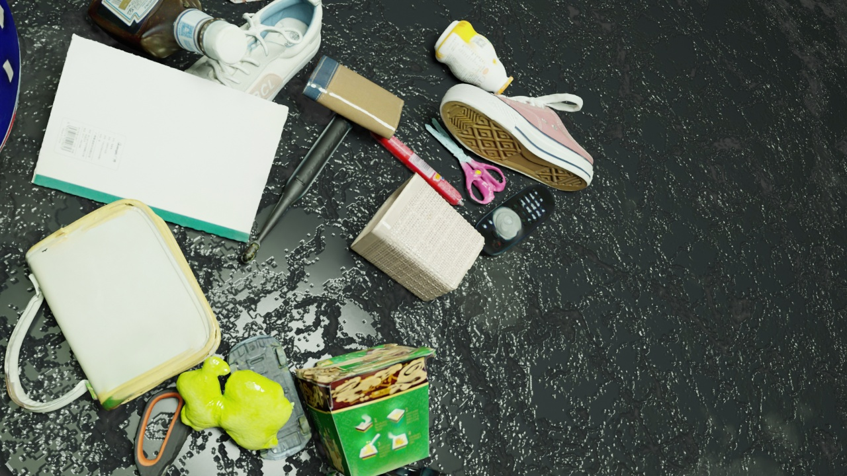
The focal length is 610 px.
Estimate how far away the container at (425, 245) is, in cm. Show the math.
Edges: (378, 209), (464, 276)
True size: about 12.2 cm
Size in the image = sqrt((464 - 378)^2 + (276 - 209)^2) = 109 px
Distance from the camera = focal length * true size / size in the image = 610 * 12.2 / 109 = 68.3 cm
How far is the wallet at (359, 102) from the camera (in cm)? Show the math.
Edges: (312, 73), (399, 123)
True size: about 11.9 cm
Size in the image = sqrt((399 - 312)^2 + (123 - 73)^2) = 100 px
Distance from the camera = focal length * true size / size in the image = 610 * 11.9 / 100 = 72.6 cm
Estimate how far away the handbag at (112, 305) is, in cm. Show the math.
Edges: (6, 389), (200, 286)
True size: about 19.9 cm
Size in the image = sqrt((200 - 6)^2 + (389 - 286)^2) = 220 px
Distance from the camera = focal length * true size / size in the image = 610 * 19.9 / 220 = 55.2 cm
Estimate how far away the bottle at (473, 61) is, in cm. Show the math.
Edges: (442, 32), (505, 89)
True size: about 11.2 cm
Size in the image = sqrt((505 - 442)^2 + (89 - 32)^2) = 85 px
Distance from the camera = focal length * true size / size in the image = 610 * 11.2 / 85 = 80.4 cm
